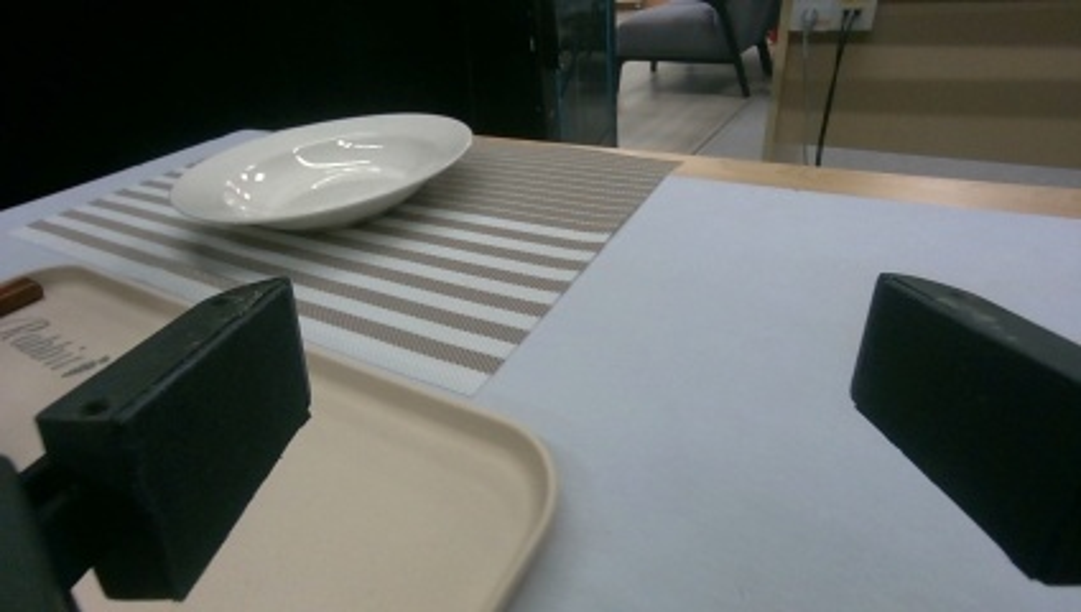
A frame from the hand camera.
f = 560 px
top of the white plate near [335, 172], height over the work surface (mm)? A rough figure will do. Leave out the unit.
34
